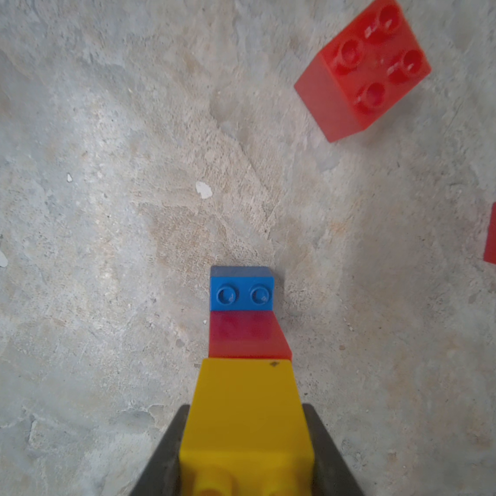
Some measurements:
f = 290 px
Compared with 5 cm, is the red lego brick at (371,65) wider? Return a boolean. False
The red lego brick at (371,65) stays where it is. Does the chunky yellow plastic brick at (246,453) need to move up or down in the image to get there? Up.
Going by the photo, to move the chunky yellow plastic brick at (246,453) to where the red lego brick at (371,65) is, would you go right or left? Right.
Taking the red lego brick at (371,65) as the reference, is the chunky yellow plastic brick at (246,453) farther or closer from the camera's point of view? Closer.
